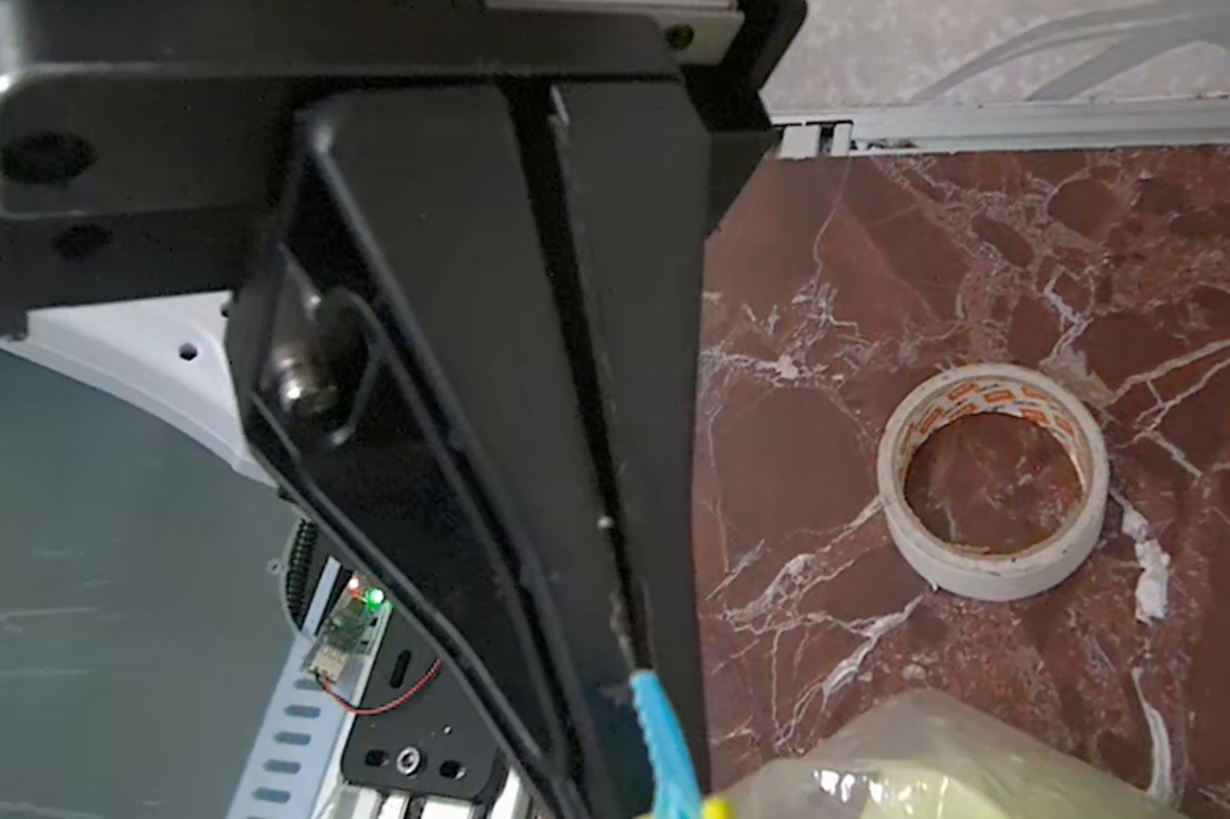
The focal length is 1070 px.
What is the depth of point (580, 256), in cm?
11.8
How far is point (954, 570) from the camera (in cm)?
42.7
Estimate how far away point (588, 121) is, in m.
0.122
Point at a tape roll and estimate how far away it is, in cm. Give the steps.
Location: (970, 391)
Edges: (992, 364), (992, 599)
Size in pixels = 599 − 364 = 235 px
Physical size ≈ 9.6 cm
Depth = focal length × physical size ÷ size in pixels = 1070 × 9.6 ÷ 235 = 43.7 cm
